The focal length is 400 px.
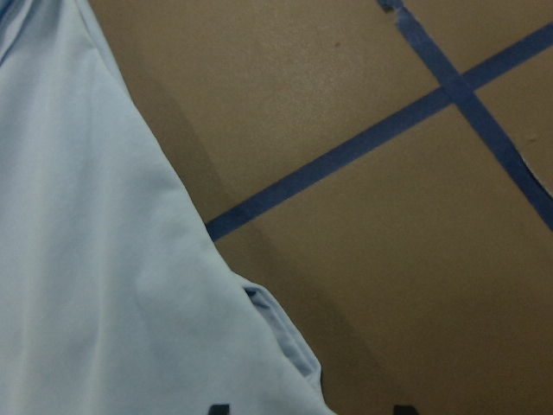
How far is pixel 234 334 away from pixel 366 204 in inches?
3.23

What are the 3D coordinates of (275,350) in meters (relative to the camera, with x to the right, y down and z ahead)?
(-0.001, 0.062, 0.171)

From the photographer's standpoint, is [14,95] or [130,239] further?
[14,95]

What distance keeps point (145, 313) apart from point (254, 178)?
80 millimetres

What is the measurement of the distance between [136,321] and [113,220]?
49 mm

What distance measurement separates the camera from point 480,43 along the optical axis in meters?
0.186

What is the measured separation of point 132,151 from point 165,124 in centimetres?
2.2

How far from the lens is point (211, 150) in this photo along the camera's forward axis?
19.9cm

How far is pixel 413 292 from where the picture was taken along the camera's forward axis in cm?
16.8

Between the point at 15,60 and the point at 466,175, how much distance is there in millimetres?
248

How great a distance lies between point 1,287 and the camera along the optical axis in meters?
0.202

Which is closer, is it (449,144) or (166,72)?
(449,144)

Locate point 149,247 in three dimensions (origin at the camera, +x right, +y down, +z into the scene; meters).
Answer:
(-0.060, 0.020, 0.188)

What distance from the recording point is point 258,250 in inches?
7.23

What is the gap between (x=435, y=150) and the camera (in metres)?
0.179

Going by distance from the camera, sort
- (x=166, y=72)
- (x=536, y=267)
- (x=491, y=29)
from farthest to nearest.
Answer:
(x=166, y=72), (x=491, y=29), (x=536, y=267)

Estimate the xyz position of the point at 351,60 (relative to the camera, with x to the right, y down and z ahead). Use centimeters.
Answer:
(3.6, -7.2, 19.6)

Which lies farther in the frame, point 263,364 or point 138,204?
point 138,204

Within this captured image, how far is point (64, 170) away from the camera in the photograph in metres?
0.205

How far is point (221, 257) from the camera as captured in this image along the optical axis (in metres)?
0.185

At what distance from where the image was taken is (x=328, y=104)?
193mm

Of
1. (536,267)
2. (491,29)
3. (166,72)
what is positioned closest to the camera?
(536,267)
